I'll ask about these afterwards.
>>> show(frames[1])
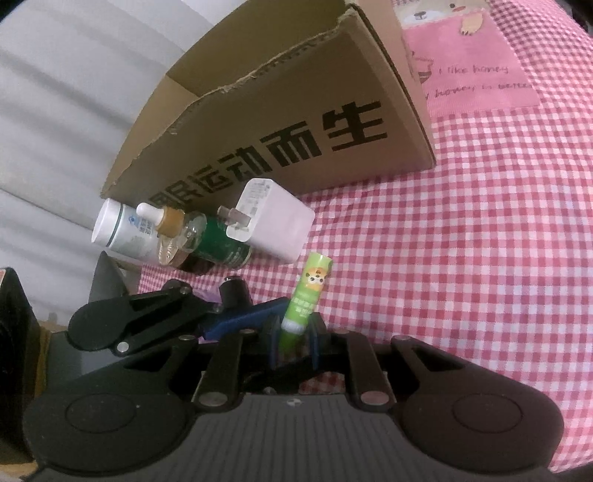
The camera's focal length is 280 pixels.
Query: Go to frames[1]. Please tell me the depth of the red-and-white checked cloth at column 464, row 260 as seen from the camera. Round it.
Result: 5in
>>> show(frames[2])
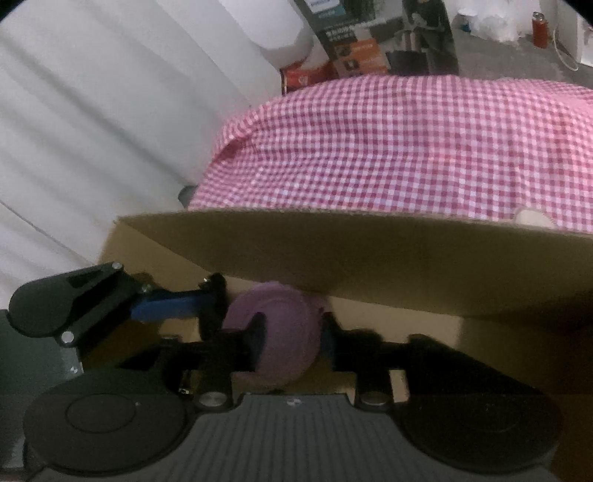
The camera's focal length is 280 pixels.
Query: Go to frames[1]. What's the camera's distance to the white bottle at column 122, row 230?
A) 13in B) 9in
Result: B)
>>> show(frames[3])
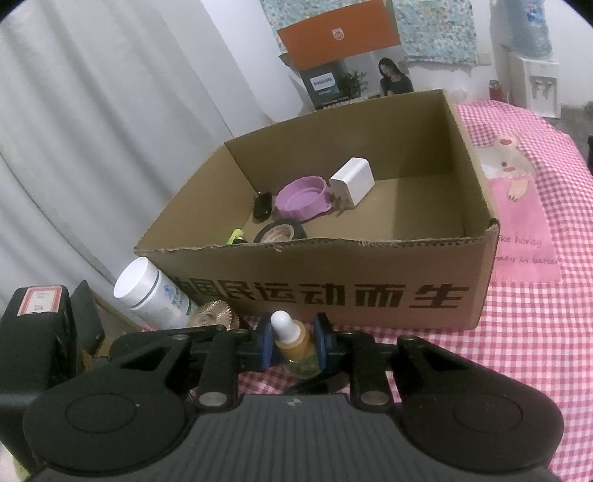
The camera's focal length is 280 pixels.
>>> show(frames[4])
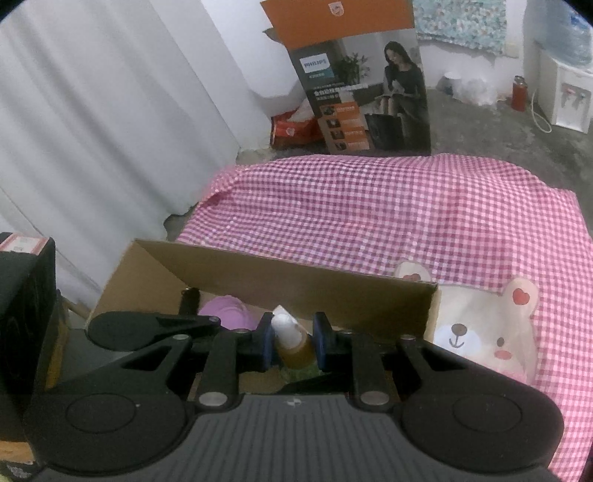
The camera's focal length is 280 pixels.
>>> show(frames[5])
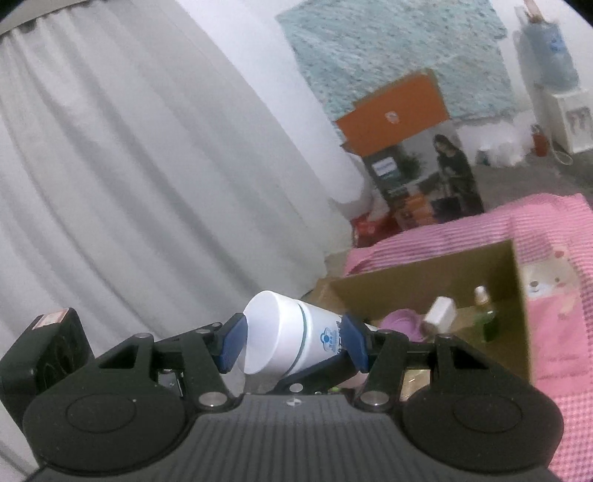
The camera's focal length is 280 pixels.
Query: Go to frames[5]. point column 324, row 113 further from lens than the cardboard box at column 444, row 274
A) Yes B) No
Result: A)
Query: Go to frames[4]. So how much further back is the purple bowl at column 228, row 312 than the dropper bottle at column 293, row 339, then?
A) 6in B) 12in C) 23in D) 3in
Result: A)
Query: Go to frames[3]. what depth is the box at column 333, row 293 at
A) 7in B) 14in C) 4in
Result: A)
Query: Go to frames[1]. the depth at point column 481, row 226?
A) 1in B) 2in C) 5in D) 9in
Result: C)
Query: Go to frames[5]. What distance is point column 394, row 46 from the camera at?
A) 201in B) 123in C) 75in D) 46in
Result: D)
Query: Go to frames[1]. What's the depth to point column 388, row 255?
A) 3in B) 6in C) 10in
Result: B)
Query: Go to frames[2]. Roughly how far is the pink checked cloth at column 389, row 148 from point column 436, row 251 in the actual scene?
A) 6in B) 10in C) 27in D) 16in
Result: A)
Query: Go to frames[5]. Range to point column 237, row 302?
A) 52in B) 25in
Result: A)
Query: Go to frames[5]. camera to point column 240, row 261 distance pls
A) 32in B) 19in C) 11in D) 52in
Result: D)
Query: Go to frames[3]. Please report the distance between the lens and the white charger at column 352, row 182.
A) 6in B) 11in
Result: B)
